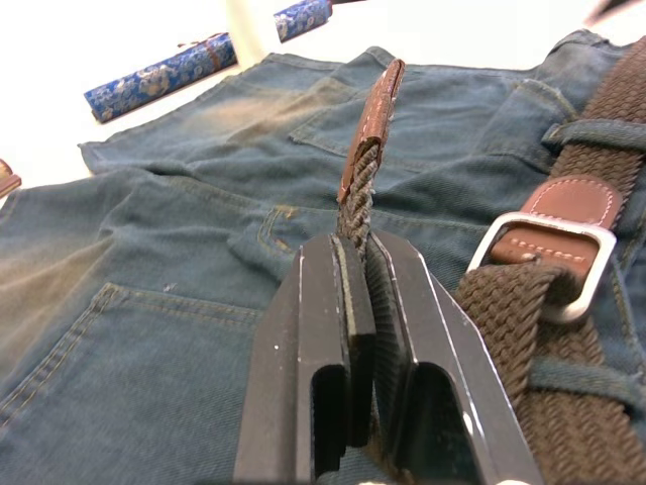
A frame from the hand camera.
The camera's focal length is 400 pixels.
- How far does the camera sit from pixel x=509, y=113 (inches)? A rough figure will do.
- 10 inches.
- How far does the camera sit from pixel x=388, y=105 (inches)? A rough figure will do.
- 4 inches.
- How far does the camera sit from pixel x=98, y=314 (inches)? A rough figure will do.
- 9 inches.
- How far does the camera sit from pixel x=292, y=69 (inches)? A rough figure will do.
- 19 inches.
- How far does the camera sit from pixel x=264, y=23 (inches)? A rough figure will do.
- 21 inches.
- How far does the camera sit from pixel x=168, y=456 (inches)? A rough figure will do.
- 6 inches.
